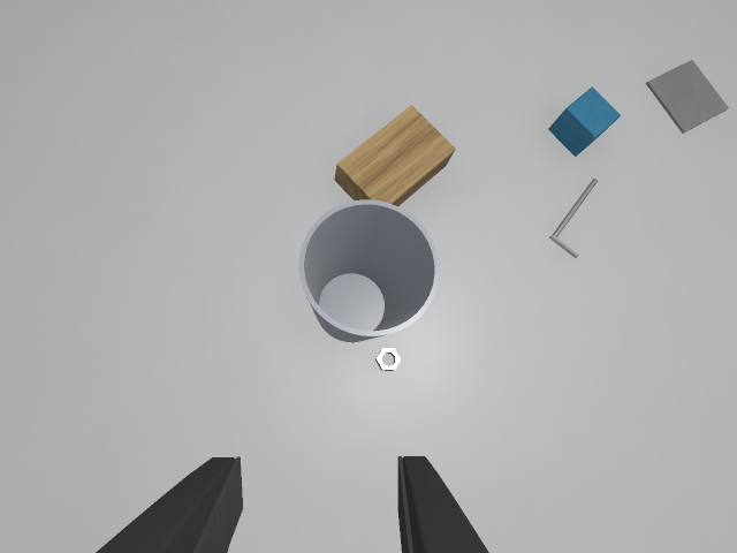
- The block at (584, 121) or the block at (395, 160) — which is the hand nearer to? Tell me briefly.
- Closest is the block at (395, 160).
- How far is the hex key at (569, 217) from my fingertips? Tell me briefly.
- 15.6 inches, roughly.
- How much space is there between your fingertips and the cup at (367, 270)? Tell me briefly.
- I'd put it at 11.6 inches.
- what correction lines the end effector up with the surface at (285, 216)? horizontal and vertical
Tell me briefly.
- I'd say 2.2 inches to the left and 1.2 inches up.
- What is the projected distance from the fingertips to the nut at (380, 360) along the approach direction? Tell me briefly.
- 10.8 inches ahead.
